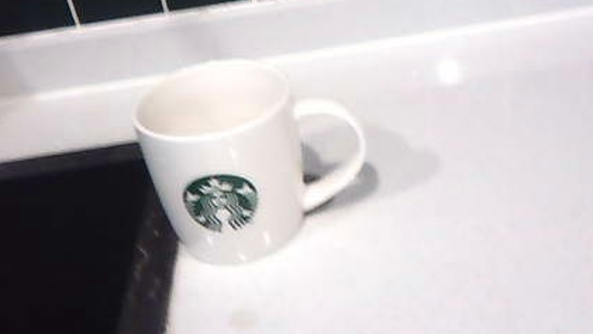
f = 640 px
the mug @ (206, 190) width: 11.4 centimeters.
